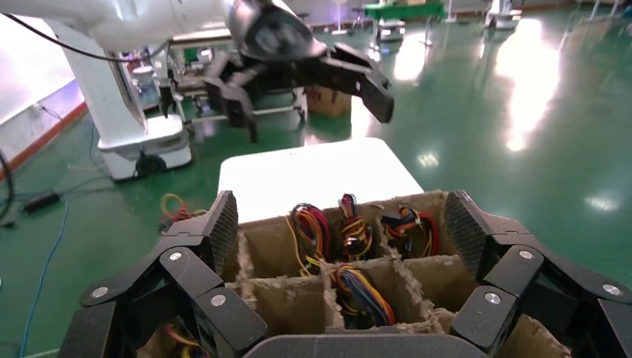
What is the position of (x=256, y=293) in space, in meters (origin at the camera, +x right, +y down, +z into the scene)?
(-0.070, 0.126, 0.367)

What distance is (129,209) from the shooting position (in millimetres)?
2115

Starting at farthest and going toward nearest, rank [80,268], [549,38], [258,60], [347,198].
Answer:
[549,38] > [80,268] > [347,198] > [258,60]

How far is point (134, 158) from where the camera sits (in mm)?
2340

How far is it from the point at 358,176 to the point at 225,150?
76.06 inches

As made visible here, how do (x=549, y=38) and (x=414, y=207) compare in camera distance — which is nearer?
(x=414, y=207)

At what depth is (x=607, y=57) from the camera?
390.9cm

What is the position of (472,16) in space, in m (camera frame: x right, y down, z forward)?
(2.943, -3.165, 6.179)

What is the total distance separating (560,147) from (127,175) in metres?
3.226

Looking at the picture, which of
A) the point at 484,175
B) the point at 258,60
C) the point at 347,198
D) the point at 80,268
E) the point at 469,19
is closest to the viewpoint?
the point at 258,60

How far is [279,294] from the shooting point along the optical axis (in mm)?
373

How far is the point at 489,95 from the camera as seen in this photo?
324.7 cm

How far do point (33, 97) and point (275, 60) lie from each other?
4007 mm

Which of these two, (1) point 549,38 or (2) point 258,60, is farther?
(1) point 549,38

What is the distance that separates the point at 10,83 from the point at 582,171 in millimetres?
4671

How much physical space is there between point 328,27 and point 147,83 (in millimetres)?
3272

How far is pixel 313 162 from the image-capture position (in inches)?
42.61

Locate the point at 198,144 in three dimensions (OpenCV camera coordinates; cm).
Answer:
(-103.4, -32.5, 279.9)

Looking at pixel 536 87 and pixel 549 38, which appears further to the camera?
pixel 549 38

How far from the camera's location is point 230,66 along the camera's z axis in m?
0.305

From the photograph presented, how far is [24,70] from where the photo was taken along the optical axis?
307.7 centimetres

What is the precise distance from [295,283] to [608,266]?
73.68 inches

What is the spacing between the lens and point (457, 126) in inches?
108.74
